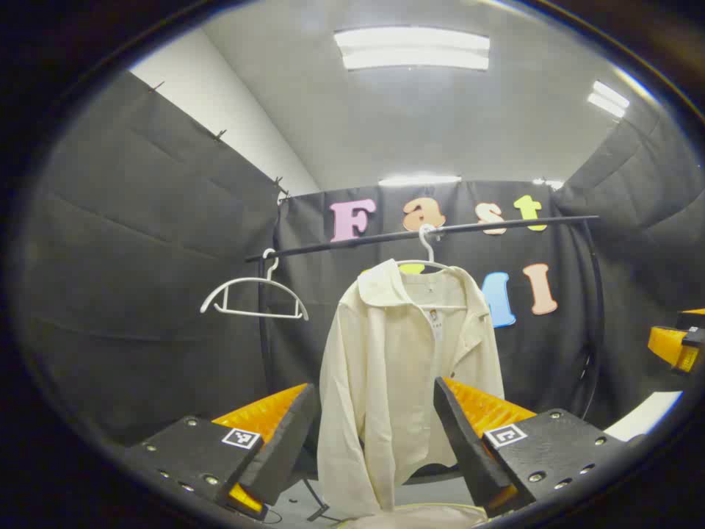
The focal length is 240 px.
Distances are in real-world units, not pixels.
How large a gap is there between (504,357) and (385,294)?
92.6cm

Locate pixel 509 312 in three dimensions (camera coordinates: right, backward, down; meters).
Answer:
(0.759, -0.935, 0.266)

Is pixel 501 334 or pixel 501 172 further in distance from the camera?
pixel 501 172

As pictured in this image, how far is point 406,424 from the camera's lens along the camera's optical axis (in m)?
0.388

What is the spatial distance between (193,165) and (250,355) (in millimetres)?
1074

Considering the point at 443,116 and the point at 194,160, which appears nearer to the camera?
the point at 194,160

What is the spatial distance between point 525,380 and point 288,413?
1211 mm

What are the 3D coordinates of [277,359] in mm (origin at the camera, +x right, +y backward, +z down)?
(-382, -1048, 536)

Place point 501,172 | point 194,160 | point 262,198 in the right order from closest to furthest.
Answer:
point 194,160
point 262,198
point 501,172

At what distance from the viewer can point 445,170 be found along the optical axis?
2764mm

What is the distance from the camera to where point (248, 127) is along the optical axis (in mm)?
1629

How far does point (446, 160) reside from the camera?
8.493 feet

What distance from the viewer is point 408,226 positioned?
1279 millimetres

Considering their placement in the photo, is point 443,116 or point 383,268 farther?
point 443,116

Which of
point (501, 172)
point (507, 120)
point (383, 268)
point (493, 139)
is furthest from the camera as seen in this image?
point (501, 172)

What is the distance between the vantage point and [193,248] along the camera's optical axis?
838mm

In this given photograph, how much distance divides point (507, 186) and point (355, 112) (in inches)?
75.45

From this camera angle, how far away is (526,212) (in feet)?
3.258

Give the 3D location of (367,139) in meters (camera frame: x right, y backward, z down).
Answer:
(0.153, -2.488, -1.725)

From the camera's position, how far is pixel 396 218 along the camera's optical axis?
1331 millimetres

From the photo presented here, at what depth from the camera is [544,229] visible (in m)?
0.955

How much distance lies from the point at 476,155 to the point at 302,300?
277.7 cm

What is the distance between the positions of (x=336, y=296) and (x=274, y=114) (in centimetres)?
241.7
